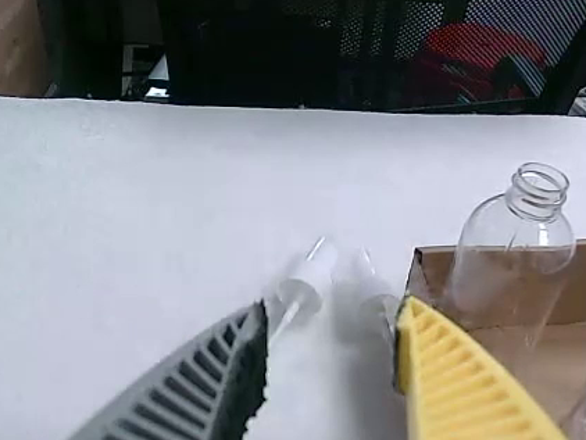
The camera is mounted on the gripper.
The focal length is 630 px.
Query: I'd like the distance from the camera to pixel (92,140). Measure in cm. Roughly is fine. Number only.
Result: 46
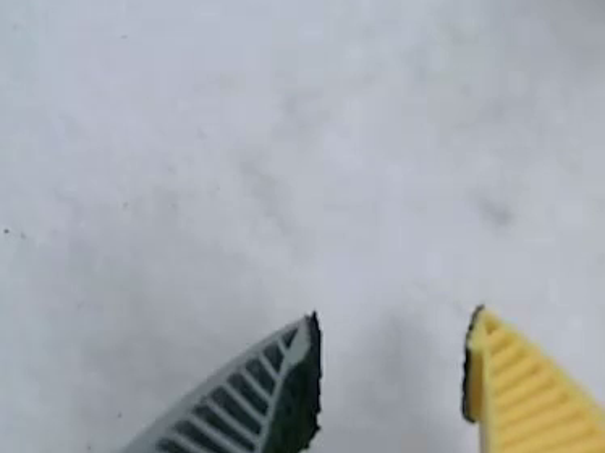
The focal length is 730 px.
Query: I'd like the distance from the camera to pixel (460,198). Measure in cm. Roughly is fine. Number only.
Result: 19
